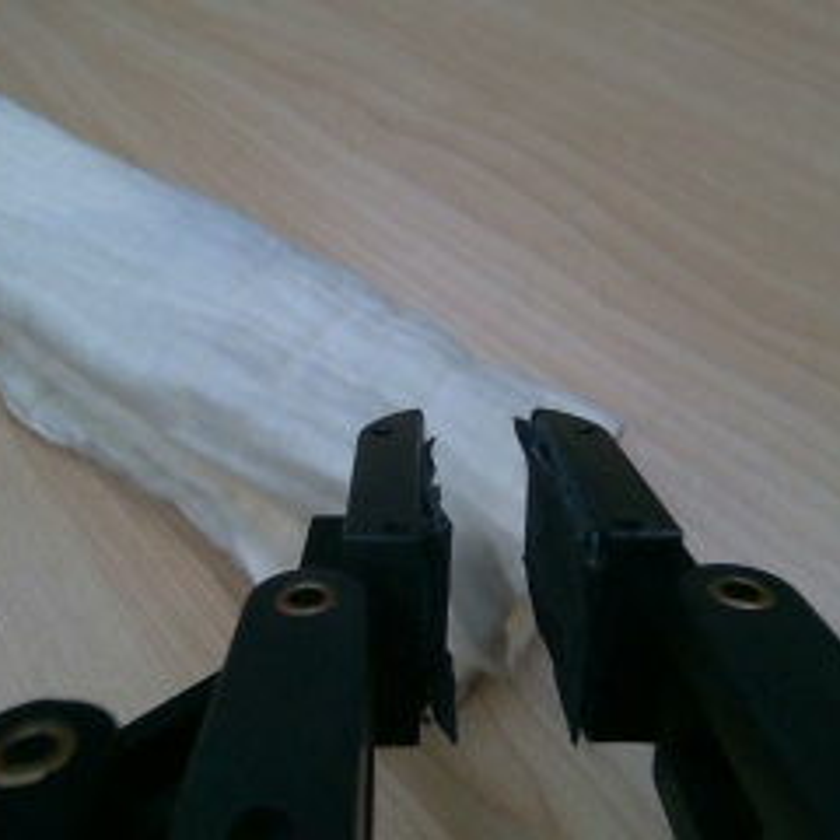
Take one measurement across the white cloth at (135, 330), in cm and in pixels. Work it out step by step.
Real span ≈ 7.7 cm
Edge pixels: (72, 446), (207, 200)
Span in the image = √((207 - 72)² + (446 - 200)²) = 281 px
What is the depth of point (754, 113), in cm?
23.9
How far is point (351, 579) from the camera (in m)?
0.071
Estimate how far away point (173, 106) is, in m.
0.266
